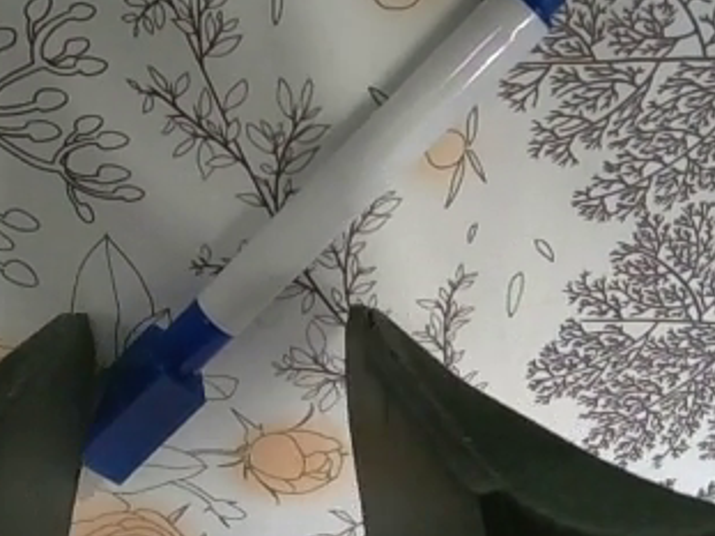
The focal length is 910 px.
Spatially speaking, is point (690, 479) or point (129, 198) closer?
point (129, 198)

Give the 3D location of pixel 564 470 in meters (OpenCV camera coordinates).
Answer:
(0.018, 0.018, 0.085)

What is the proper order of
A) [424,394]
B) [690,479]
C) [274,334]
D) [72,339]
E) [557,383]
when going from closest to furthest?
[424,394], [72,339], [274,334], [557,383], [690,479]

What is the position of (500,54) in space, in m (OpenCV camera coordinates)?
(0.021, -0.032, 0.137)

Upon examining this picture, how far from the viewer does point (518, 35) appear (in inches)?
5.30

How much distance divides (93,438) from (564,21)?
9.9 centimetres

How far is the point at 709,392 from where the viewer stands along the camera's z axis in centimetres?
19.1

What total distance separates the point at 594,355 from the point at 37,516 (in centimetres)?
11.1

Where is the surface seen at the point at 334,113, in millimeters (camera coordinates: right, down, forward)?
(-4, -24, 139)

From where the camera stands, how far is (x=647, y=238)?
16.7 cm

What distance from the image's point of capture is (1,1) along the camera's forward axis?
117mm

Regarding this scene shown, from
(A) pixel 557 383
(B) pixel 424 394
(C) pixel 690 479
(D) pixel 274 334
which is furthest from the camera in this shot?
(C) pixel 690 479

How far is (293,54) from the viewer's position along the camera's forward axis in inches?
5.21

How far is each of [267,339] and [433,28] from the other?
0.06 meters

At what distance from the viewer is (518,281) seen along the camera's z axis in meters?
0.17

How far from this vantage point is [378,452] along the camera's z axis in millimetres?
118

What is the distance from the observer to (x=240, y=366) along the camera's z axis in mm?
160

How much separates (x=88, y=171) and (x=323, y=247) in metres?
0.04

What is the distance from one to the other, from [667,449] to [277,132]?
11.1 centimetres

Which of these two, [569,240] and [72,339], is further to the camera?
[569,240]

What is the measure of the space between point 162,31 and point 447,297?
69mm

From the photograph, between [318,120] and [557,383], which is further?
[557,383]

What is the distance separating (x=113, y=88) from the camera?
0.13 meters
